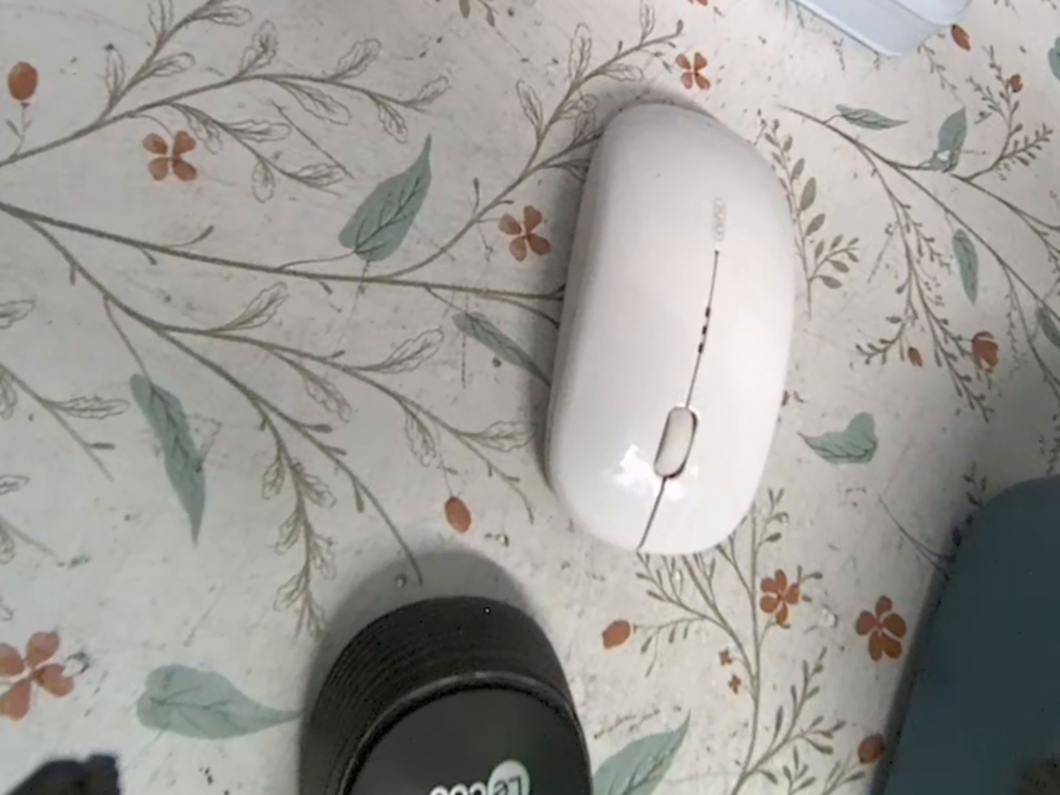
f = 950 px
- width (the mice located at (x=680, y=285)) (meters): 0.058
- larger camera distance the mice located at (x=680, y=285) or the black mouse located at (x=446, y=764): mice
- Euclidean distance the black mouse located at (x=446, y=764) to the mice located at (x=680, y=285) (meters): 0.110
